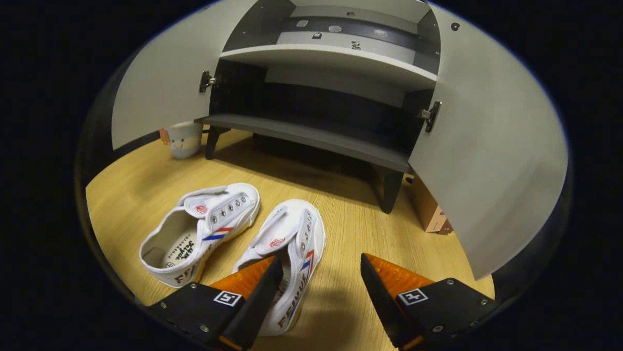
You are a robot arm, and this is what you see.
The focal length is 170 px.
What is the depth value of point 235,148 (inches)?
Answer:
18.7 inches.
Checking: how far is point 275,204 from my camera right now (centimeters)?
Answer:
Somewhere near 29.9 centimeters.
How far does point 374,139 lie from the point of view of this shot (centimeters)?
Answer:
Around 39.1 centimeters.
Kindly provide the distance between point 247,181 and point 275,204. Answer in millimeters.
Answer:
~99 millimeters
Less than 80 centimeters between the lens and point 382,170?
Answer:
Yes
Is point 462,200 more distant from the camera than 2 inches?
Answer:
Yes
